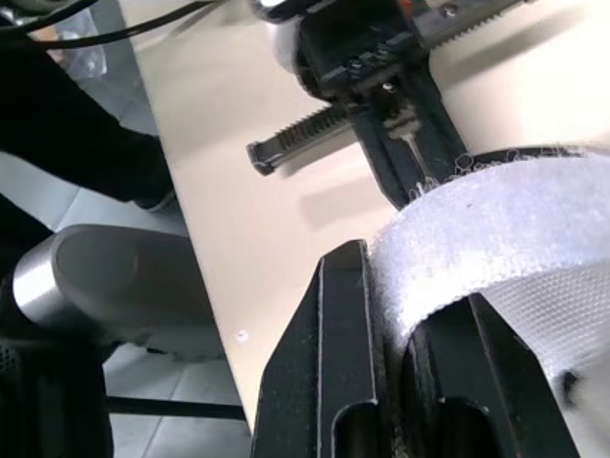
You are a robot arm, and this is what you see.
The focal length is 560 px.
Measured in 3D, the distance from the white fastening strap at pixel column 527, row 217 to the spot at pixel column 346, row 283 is 2.6 centimeters.
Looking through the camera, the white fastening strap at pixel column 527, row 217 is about 6.5 centimeters away.
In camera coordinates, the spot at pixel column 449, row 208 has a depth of 7.1 centimeters.
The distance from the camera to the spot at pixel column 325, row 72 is 17.8 centimeters.
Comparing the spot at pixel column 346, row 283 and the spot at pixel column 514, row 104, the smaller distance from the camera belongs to the spot at pixel column 346, row 283.
